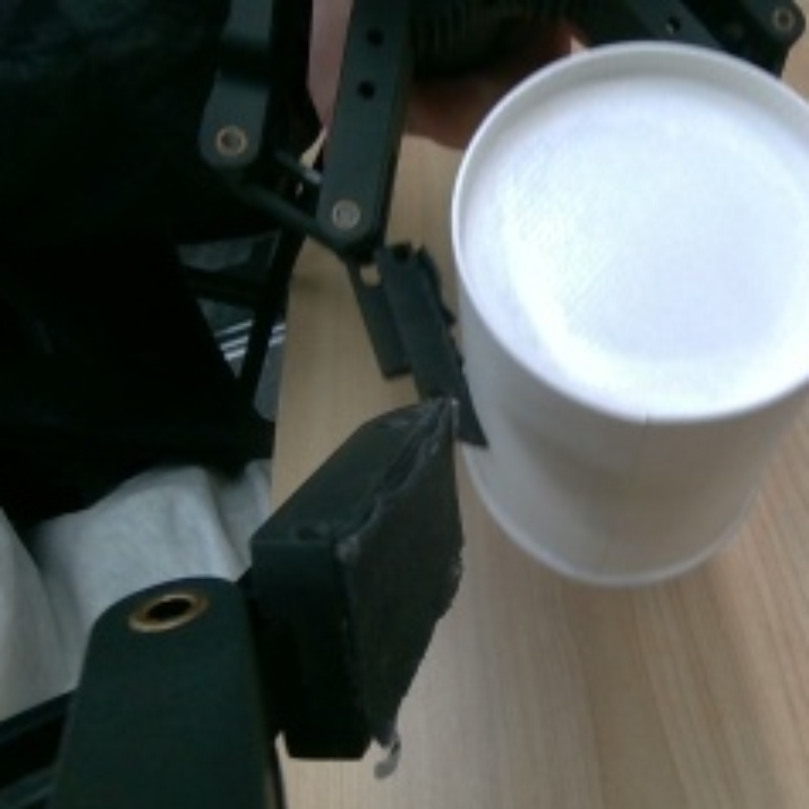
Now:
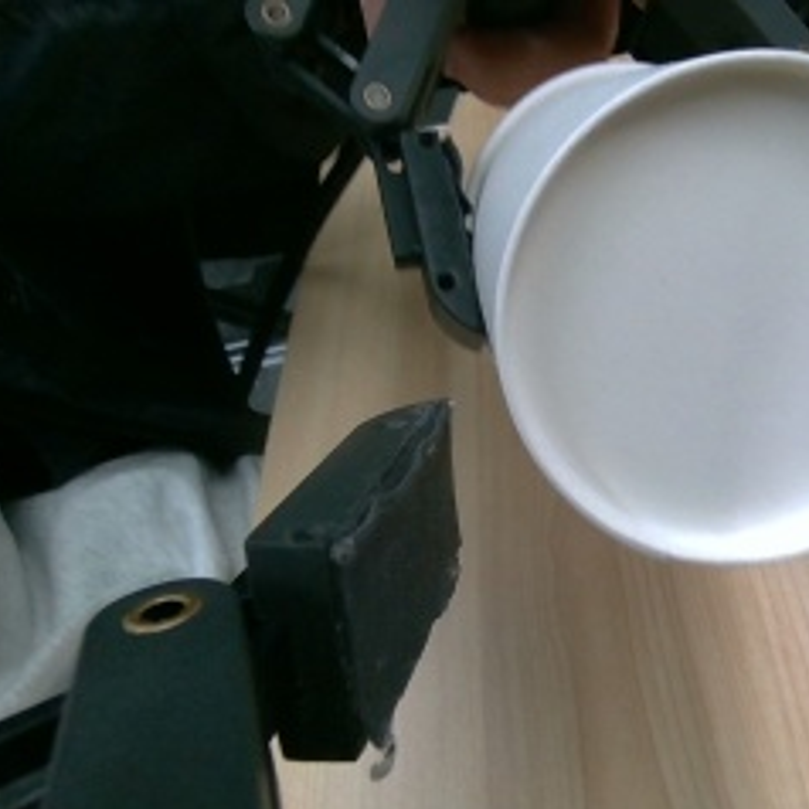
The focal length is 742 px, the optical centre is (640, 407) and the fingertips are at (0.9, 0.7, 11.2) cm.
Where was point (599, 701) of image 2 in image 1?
[611, 695]
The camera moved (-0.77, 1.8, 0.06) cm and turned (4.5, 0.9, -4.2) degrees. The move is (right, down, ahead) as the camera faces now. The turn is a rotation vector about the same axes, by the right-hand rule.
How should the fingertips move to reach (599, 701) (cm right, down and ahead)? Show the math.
Same point in image 1: (611, 695)
Lens distortion: small
Corrected for the turn = (611, 695) rotated by (-4.5, -0.9, 4.2) degrees = (574, 761)
Parallax in y = 761 - 701 = 60 px
Pixels from centre = 761 - 407 = 354 px
Depth = (focal length * move down - pixels from centre * move ahead) / parallax = (742 * 1.8 - 354 * 0.06) / 60 = (1335.6 - 21.24) / 60 = 1314.36 / 60 = 21.9 cm
Right of the camera = (x - centre x) * depth / focal length = (599 - 640) * 21.9 / 742 = -1.2 cm
Down from the camera = (y - centre y) * depth / focal length = (701 - 407) * 21.9 / 742 = 8.7 cm
From the fingertips = (right, down, depth) - fingertips = (-1.2, 8.7, 21.9) - (0.9, 0.7, 11.2) = (-2.1, 8.0, 10.7) cm
Is that point where the fingertips would close? no
